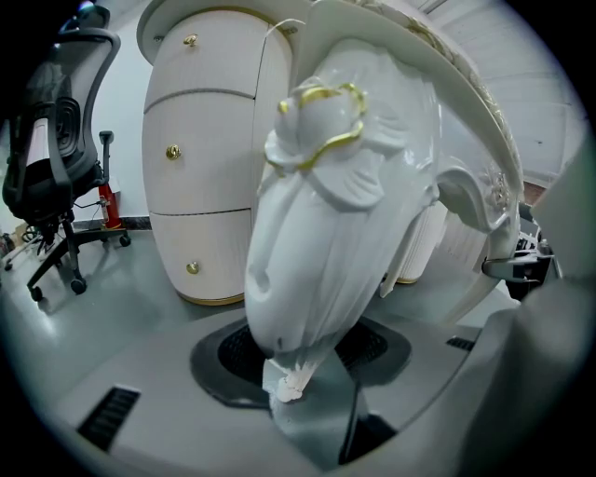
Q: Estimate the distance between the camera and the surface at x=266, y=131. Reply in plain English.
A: 18.0 centimetres.
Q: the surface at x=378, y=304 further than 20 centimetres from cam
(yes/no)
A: Yes
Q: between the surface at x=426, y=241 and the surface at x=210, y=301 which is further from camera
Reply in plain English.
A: The surface at x=426, y=241, by depth.
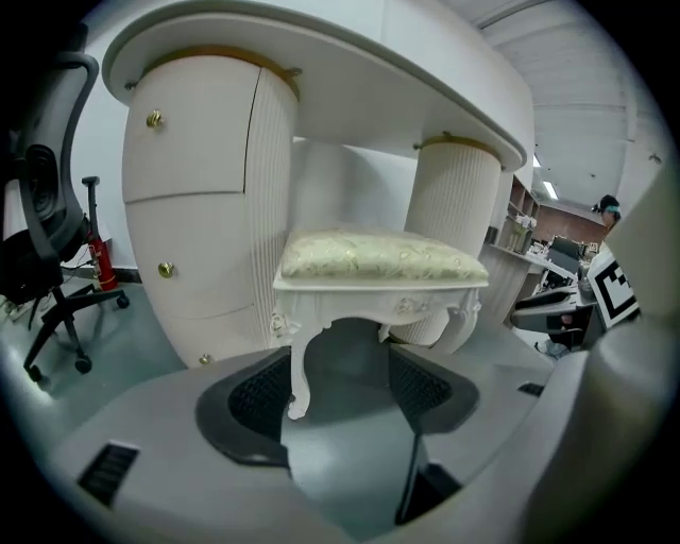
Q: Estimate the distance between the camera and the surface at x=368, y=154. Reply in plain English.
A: 61.1 centimetres.
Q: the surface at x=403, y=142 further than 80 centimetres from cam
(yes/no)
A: No
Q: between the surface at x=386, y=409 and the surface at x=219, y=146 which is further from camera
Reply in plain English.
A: The surface at x=386, y=409, by depth.
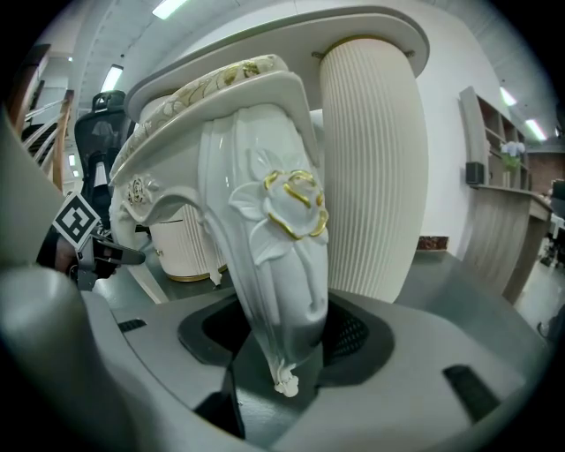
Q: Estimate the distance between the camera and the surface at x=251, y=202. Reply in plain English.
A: 7.6 centimetres.
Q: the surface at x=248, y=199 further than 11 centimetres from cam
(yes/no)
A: No
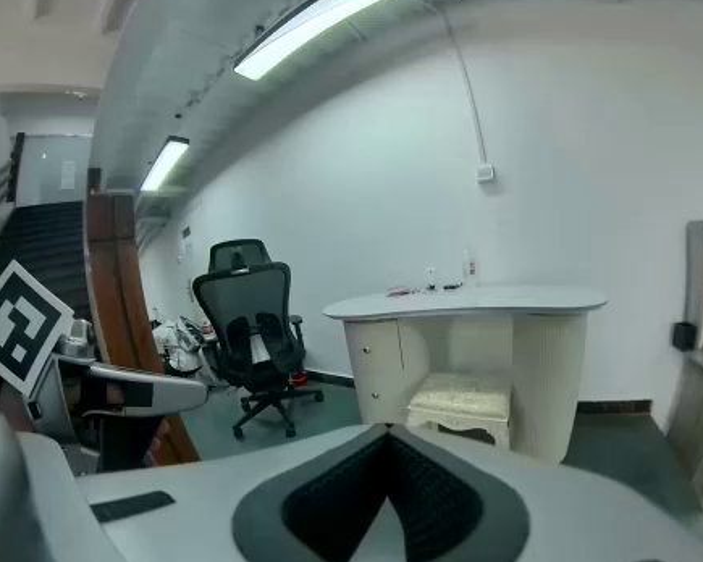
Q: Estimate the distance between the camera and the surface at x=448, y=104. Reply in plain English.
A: 115.8 centimetres.
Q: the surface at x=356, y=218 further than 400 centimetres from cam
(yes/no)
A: No
